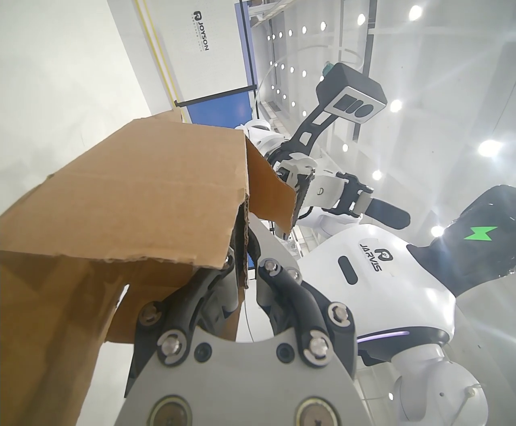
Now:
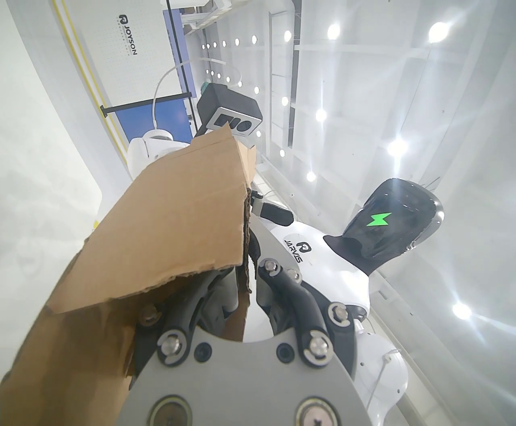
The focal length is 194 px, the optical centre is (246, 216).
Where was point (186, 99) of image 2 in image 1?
[251, 92]
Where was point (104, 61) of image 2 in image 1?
[179, 58]
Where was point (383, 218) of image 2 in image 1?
[487, 233]
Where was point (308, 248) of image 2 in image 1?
[390, 257]
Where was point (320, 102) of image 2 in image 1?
[397, 91]
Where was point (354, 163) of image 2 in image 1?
[433, 163]
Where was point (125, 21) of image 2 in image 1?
[199, 17]
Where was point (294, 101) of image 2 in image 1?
hidden
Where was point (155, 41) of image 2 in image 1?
[225, 36]
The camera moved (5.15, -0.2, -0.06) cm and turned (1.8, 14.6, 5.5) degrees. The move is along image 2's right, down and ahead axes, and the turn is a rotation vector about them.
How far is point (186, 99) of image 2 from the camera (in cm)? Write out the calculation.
In image 1: (251, 92)
Lens distortion: small
Corrected for the turn = (251, 92) rotated by (-1.8, -14.6, -5.5) degrees = (189, 99)
Disparity in x = 189 - 186 = 3 px, too small to triangulate
Depth by eye ~ 264.3 cm
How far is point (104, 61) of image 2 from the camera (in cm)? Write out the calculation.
In image 1: (179, 58)
Lens distortion: too large to triangulate
Depth by eye ~ 208.8 cm
